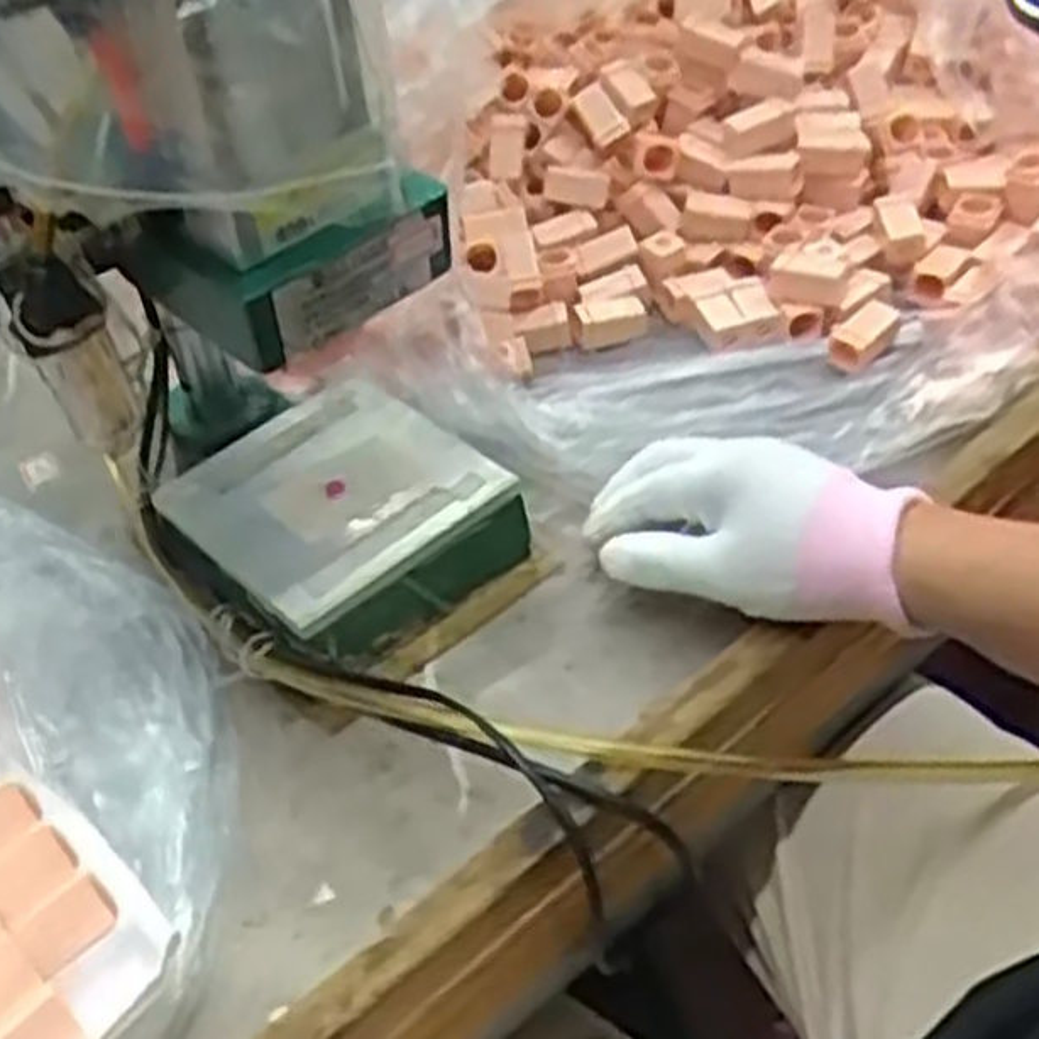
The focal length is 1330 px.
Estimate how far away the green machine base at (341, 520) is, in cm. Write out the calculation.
Edge pixels: (210, 587), (454, 434)
Real span ≈ 13.1 cm
Span in pixels = √((454 − 210)² + (587 − 434)²) = 288 px
Depth = focal length × real span ÷ span in pixels = 1330 × 13.1 ÷ 288 = 60.5 cm
